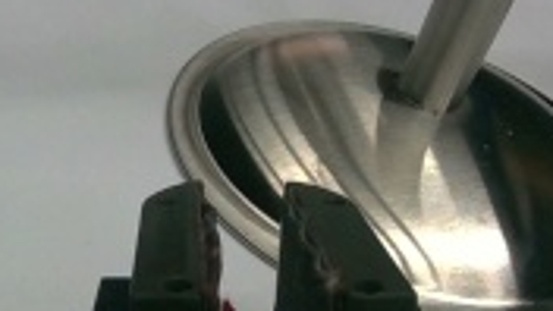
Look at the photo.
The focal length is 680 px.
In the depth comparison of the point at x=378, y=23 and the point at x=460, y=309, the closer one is the point at x=460, y=309.
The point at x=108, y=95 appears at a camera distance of 21 centimeters.
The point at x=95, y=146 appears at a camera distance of 19 centimeters.
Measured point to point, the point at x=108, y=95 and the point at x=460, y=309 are 12 centimeters apart.
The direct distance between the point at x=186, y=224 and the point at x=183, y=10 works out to 19 centimeters.
